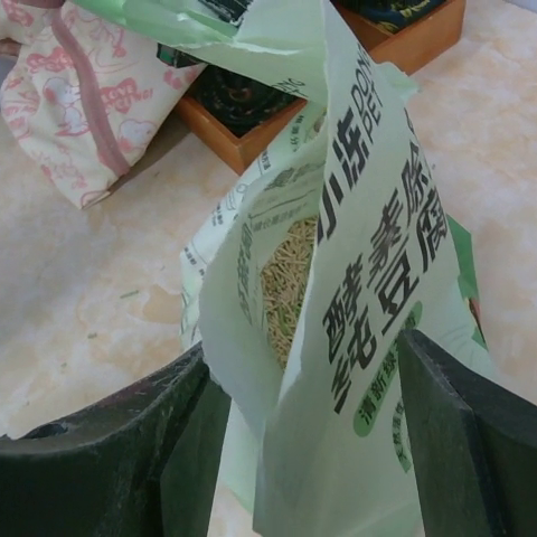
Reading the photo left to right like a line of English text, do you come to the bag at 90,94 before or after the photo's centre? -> before
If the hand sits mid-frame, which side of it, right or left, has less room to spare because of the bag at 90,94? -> left
